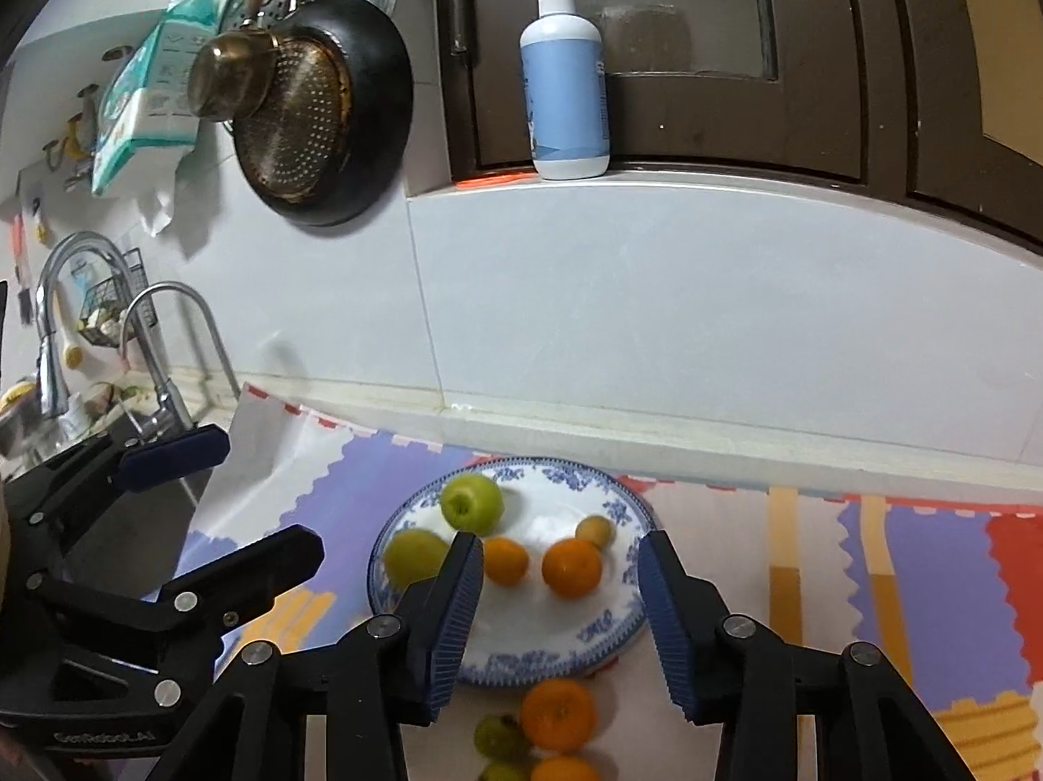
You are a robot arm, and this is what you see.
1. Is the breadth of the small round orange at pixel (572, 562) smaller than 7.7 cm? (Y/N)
Y
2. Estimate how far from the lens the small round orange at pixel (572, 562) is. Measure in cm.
roughly 27.5 cm
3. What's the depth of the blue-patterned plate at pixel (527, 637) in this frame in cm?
roughly 26.0 cm
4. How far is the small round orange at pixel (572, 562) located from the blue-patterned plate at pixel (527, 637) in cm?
roughly 5.8 cm
